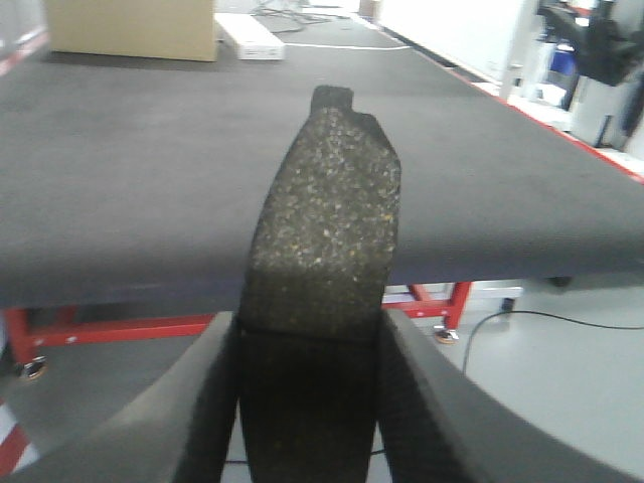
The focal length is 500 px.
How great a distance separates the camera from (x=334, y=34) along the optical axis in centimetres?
201.2

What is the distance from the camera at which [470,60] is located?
1563 mm

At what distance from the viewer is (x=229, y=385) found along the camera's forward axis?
0.11 m

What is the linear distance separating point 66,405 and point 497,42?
1.51m

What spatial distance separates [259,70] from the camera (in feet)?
4.59

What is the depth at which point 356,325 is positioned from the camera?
4.43 inches

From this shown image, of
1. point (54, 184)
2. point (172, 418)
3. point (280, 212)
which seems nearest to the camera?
point (172, 418)

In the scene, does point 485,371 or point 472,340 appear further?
point 472,340

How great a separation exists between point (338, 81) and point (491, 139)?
494mm

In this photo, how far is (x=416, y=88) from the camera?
54.17 inches

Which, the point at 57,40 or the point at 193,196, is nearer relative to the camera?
the point at 193,196

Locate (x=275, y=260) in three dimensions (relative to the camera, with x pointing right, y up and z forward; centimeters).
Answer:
(-0.8, -0.9, 11.3)

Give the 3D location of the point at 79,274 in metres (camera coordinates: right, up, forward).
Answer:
(-0.268, -0.065, 0.583)

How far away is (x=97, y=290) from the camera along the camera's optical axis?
1.941 ft

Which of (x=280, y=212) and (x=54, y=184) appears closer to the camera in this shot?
(x=280, y=212)

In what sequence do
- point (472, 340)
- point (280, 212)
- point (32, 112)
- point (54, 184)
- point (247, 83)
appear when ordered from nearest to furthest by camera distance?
1. point (280, 212)
2. point (54, 184)
3. point (32, 112)
4. point (247, 83)
5. point (472, 340)

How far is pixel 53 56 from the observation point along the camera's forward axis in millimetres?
1332

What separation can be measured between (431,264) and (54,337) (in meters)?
1.11

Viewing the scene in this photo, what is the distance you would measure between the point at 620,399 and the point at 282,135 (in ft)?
4.12

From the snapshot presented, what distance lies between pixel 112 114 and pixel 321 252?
984 mm

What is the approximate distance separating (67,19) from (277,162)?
868mm

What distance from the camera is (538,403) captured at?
1.40m

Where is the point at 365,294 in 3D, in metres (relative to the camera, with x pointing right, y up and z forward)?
(0.013, -0.017, 0.113)
